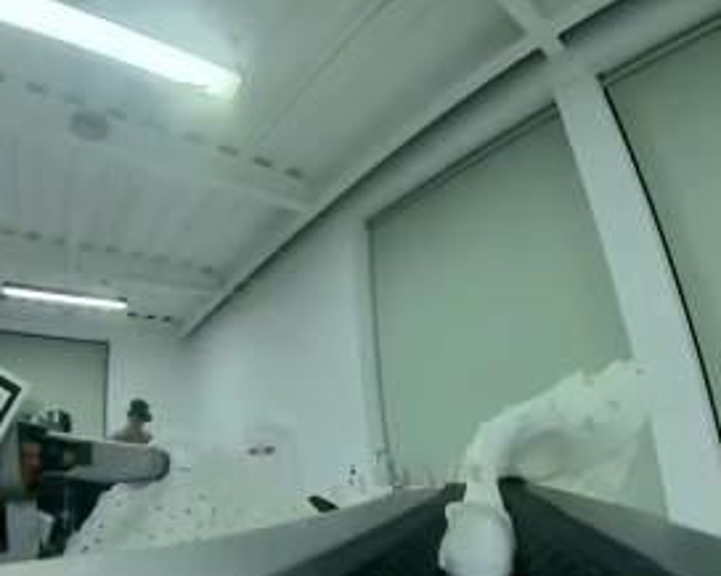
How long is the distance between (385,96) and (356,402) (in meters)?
1.65

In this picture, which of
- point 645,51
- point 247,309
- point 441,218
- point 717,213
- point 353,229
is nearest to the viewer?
point 717,213

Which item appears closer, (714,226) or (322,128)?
(714,226)

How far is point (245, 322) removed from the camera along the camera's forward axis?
3340mm

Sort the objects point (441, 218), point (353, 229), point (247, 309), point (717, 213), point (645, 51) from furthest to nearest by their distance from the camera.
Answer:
point (247, 309) > point (353, 229) > point (441, 218) > point (645, 51) > point (717, 213)

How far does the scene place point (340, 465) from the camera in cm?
223.5

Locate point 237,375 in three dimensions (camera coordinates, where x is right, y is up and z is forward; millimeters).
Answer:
(-1006, -696, 3318)

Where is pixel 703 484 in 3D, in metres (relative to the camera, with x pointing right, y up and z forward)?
(1.022, -0.645, 0.880)

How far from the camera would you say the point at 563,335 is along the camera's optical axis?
142.2cm

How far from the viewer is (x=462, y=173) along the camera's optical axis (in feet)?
6.47

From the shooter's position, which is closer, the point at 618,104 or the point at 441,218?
the point at 618,104

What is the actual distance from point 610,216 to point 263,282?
2570mm

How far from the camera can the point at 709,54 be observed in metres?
1.05

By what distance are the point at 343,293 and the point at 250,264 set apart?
115.9 centimetres

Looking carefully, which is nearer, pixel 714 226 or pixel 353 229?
pixel 714 226

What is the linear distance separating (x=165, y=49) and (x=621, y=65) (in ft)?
6.61

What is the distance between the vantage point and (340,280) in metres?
2.47

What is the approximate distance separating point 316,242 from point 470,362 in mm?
1403

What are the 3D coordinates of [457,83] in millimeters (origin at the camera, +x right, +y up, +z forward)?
(422, 983, 1757)

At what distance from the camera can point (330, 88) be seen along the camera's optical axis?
200.1 centimetres

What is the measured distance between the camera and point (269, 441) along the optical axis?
2828mm

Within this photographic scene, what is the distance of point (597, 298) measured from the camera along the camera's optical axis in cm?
133.5

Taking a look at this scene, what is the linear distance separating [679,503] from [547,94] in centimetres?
172.6
